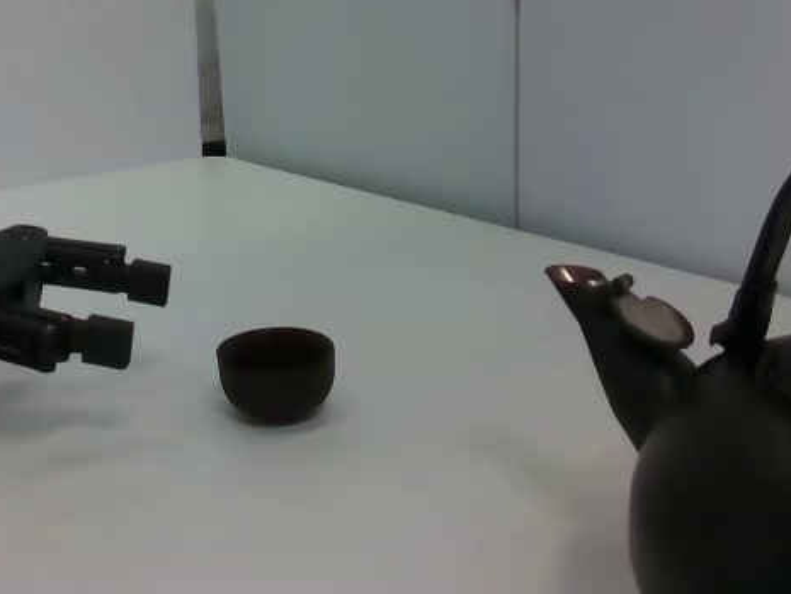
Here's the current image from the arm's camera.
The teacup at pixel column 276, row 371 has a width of 4.8 centimetres.
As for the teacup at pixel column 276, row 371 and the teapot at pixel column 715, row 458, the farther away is the teacup.
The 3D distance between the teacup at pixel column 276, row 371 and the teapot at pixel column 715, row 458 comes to 19.9 centimetres.
